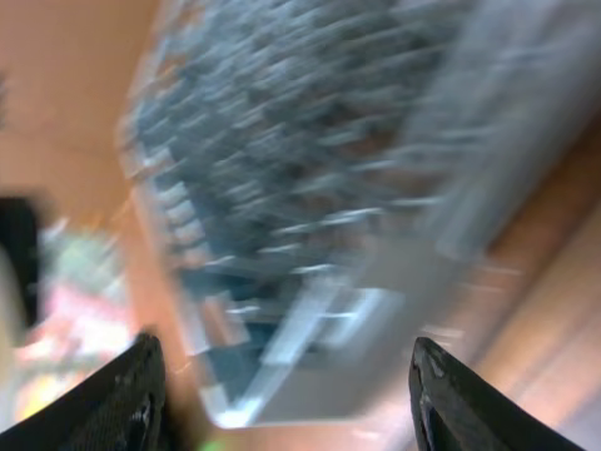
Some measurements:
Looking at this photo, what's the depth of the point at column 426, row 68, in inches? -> 11.4 inches
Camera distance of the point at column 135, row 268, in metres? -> 0.708 metres
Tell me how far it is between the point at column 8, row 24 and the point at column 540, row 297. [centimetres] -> 78.3 centimetres
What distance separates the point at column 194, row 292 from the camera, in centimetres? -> 35.2 centimetres
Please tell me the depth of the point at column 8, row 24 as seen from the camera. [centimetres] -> 60.6 centimetres
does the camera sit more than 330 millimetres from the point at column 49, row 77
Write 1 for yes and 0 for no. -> 1
